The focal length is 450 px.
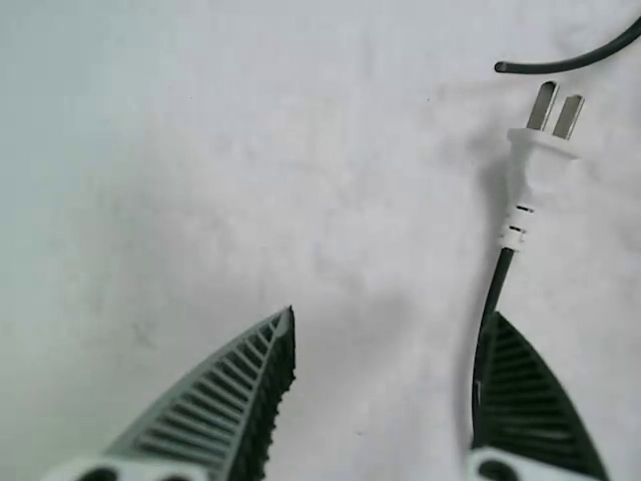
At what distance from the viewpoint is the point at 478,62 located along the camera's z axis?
0.171 meters

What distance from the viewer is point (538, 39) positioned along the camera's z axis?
0.547ft

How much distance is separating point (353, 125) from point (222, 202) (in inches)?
2.40

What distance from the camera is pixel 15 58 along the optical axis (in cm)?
22.6

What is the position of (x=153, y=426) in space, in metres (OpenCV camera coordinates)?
(-0.031, 0.035, 0.085)

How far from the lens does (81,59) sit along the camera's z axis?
217 millimetres

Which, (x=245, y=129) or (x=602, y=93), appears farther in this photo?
(x=245, y=129)

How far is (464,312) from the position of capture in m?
0.155

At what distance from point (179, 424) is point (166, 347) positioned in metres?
0.098

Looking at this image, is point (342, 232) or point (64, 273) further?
point (64, 273)

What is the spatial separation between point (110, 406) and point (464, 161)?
0.165 m

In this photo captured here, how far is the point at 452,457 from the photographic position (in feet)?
0.484

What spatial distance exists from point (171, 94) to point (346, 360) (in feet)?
0.448

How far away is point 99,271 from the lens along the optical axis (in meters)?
0.192

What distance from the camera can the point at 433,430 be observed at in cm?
15.0

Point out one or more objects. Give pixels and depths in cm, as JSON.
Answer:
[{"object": "loose white two-prong plug", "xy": [541, 151], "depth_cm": 15.8}]

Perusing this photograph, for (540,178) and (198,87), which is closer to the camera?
(540,178)

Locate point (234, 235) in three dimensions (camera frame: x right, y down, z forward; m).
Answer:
(-0.034, -0.002, 0.180)
